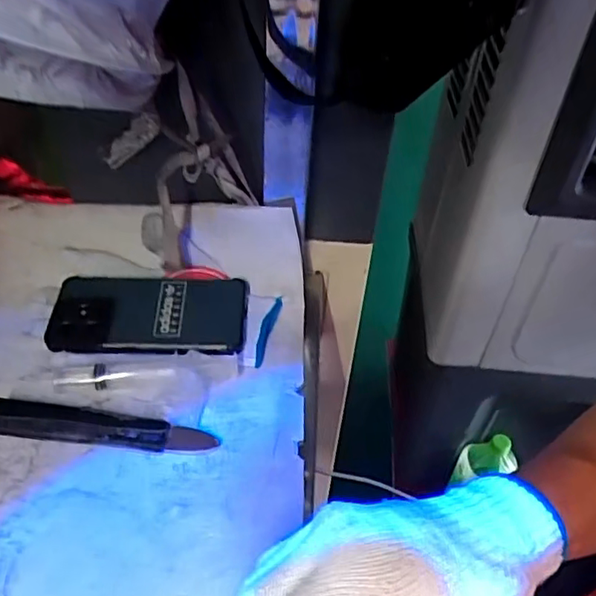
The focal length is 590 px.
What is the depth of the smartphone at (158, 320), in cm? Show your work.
Edge pixels: (50, 315), (246, 316)
Real span across the view ≈ 16.9 cm
Span in the image = √((246 − 50)² + (316 − 315)²) = 196 px
Distance from the camera = focal length × real span ÷ span in the image = 590 × 16.9 ÷ 196 = 50.9 cm
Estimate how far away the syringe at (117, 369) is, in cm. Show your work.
Edge pixels: (21, 380), (239, 364)
Real span across the view ≈ 17.3 cm
Span in the image = √((239 − 21)² + (380 − 364)²) = 219 px
Distance from the camera = focal length × real span ÷ span in the image = 590 × 17.3 ÷ 219 = 46.6 cm
